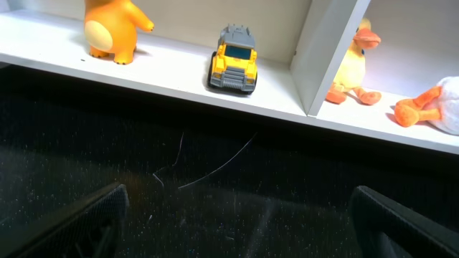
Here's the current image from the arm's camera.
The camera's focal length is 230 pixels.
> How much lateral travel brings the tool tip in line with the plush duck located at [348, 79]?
Right by 170 millimetres
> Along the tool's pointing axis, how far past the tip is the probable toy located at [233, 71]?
219 millimetres
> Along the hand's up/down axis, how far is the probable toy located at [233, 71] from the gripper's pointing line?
Up by 10 millimetres
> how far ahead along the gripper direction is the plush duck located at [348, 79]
291 millimetres
